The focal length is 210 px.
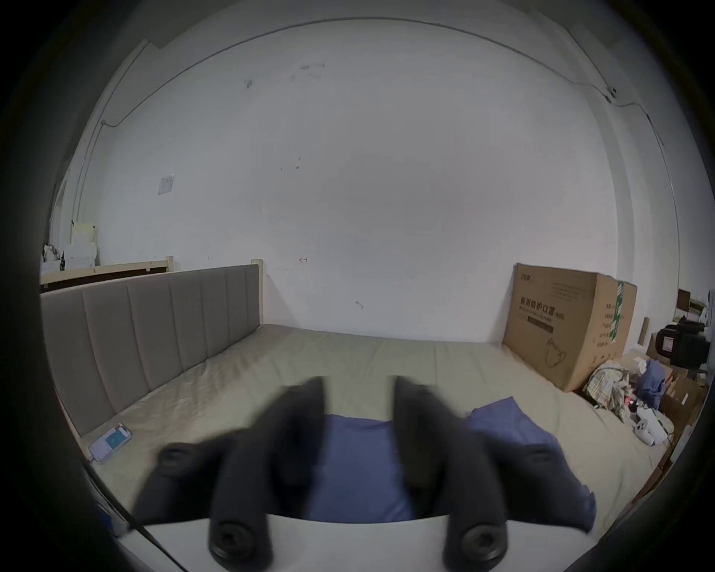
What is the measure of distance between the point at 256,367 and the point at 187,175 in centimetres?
157.7

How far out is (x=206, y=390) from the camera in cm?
50.2

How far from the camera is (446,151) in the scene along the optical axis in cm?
99.1

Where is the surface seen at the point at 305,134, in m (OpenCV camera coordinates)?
(-0.320, -0.932, 1.047)

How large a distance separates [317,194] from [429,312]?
917 mm

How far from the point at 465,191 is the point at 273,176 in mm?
1132

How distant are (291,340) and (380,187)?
0.929 meters

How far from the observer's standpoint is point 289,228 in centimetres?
113.9

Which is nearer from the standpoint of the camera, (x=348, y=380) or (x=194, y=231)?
(x=348, y=380)

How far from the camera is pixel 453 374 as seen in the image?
29.85 inches

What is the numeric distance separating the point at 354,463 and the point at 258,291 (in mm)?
1041

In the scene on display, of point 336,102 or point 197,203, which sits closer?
point 336,102

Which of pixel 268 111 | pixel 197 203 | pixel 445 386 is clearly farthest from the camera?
pixel 197 203

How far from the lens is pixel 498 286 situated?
1.076 metres

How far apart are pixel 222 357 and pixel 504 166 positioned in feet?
5.940

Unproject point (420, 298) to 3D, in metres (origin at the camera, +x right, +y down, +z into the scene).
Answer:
(0.344, 0.066, 1.128)

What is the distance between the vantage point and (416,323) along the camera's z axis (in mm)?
1148

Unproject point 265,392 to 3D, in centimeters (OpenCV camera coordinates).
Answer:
(-29.0, 33.1, 57.0)

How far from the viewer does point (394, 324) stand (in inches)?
45.69

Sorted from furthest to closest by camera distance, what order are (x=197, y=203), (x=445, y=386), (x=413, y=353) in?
(x=197, y=203) > (x=413, y=353) > (x=445, y=386)

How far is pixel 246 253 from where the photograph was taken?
1182mm

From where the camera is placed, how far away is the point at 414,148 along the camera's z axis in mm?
1009
